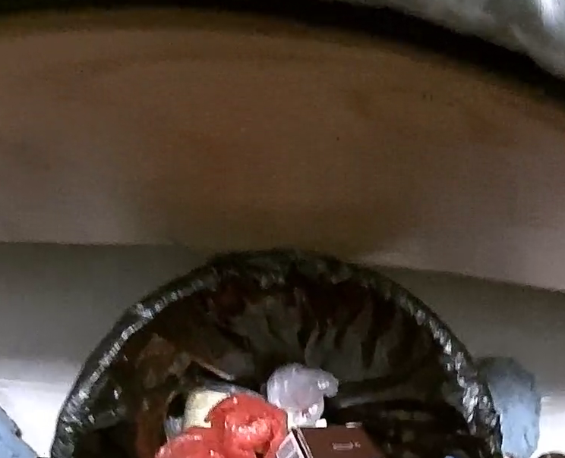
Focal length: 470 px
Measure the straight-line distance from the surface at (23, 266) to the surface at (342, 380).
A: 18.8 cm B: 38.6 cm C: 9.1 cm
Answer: B
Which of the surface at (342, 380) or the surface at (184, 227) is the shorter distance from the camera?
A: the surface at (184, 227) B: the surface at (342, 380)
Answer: A
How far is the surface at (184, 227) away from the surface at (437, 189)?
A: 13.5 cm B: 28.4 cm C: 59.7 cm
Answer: A
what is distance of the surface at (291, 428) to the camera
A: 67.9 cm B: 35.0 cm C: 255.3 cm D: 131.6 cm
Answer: B
